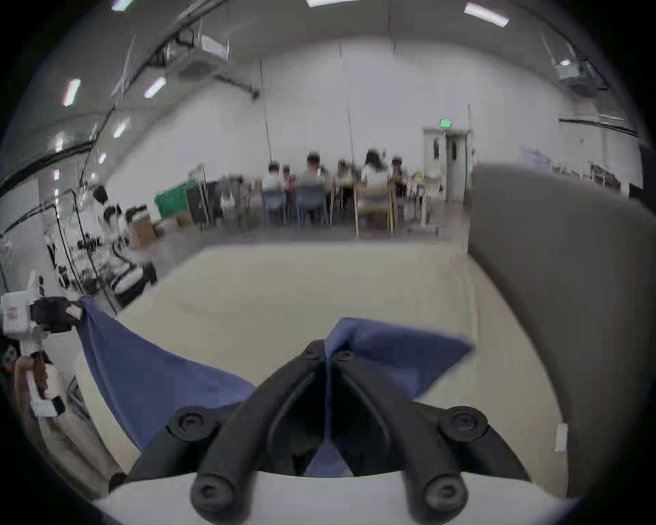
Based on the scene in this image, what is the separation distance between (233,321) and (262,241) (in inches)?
103.60

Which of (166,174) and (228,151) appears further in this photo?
(166,174)

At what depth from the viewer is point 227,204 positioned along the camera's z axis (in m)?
3.251

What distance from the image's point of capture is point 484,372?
1.163ft

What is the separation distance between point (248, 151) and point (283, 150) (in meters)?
1.288

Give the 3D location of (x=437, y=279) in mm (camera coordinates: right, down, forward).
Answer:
(483, 71, 773)

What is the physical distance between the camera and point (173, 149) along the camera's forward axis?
573.5 cm

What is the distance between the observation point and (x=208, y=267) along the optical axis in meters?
1.156

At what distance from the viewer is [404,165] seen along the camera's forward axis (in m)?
4.844

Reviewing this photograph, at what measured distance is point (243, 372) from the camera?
0.467 metres

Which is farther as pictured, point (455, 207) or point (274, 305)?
point (455, 207)

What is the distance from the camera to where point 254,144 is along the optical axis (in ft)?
17.525

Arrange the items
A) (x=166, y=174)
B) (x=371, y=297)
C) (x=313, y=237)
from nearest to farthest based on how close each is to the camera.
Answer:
(x=371, y=297)
(x=313, y=237)
(x=166, y=174)

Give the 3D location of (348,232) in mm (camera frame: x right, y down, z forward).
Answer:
(330, -489, 3069)

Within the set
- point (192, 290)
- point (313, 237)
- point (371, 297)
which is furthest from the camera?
point (313, 237)

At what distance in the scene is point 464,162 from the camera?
14.643 ft

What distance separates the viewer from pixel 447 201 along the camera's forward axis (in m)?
5.127

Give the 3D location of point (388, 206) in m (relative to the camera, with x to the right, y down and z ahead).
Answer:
(0.878, -0.815, 2.658)

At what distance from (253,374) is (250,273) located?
64.0 centimetres

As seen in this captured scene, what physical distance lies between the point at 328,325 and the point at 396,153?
5618 mm

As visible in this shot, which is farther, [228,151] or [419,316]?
[228,151]

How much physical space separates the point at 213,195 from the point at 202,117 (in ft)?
12.992

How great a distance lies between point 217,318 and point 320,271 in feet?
1.720
